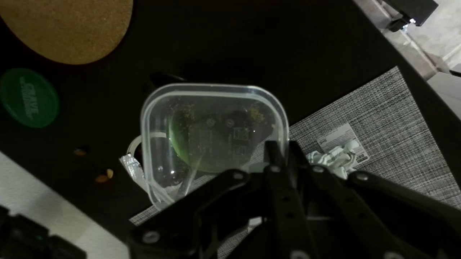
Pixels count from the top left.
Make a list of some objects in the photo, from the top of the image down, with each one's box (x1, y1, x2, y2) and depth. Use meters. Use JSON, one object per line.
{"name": "round cork trivet", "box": [0, 0, 133, 64], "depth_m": 0.331}
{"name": "gray woven placemat", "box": [130, 67, 461, 258], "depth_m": 0.324}
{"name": "green round lid", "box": [0, 68, 59, 128], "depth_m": 0.377}
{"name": "white paper label", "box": [317, 123, 370, 165], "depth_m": 0.341}
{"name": "crumpled white wrapper", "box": [306, 140, 359, 180], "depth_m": 0.335}
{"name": "brown nut", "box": [73, 149, 87, 156], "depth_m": 0.402}
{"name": "brown nut", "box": [95, 175, 109, 183], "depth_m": 0.416}

